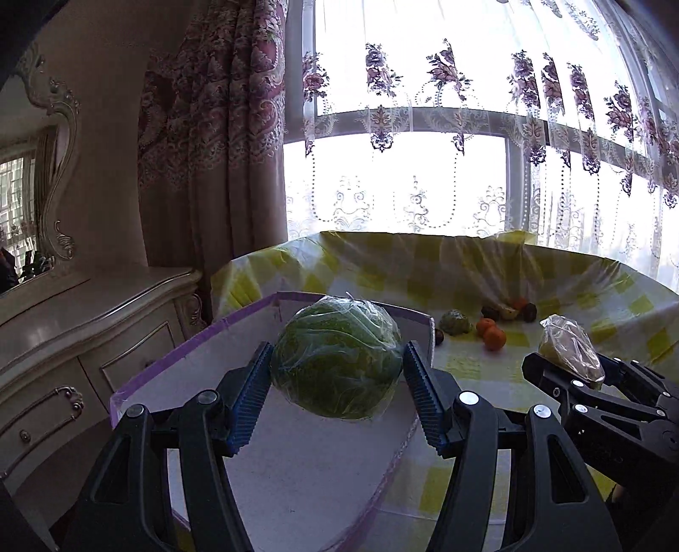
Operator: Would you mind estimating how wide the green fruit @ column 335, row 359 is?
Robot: Approx. 5.2 cm
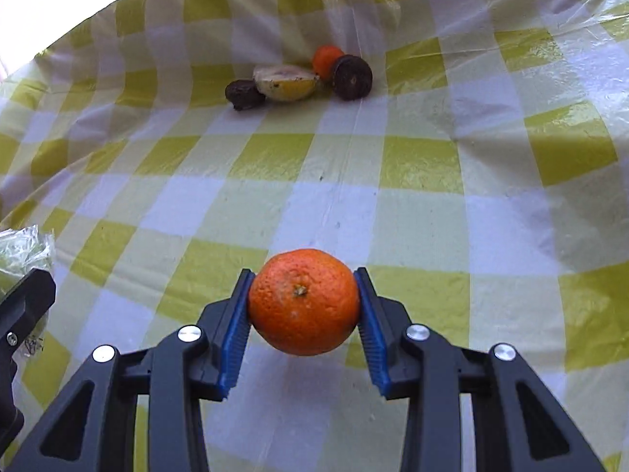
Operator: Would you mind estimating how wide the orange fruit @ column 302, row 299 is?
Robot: Approx. 3.8 cm
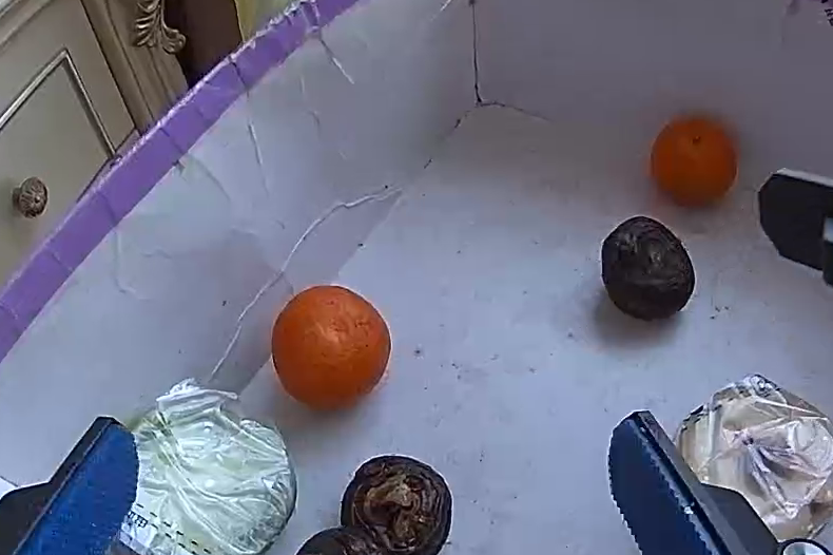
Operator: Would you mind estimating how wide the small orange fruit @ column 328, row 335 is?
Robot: Approx. 4.3 cm
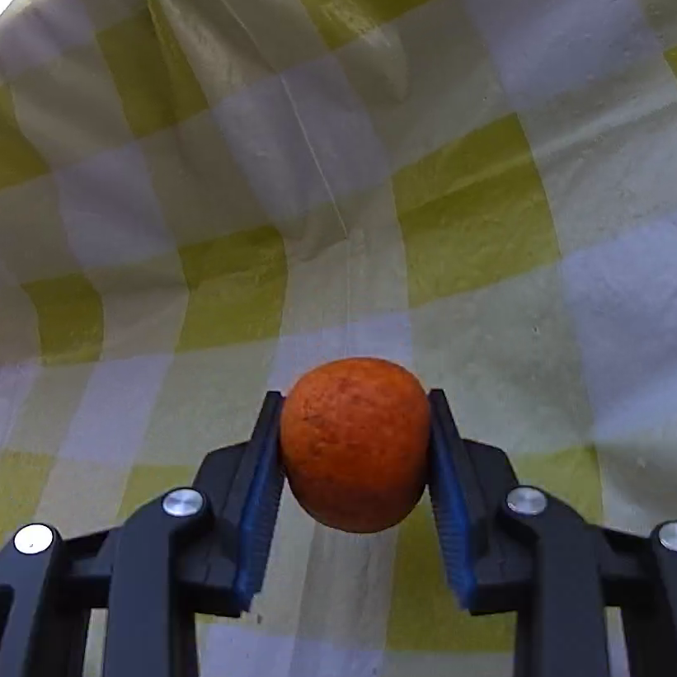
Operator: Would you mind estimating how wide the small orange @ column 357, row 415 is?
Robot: Approx. 3.0 cm
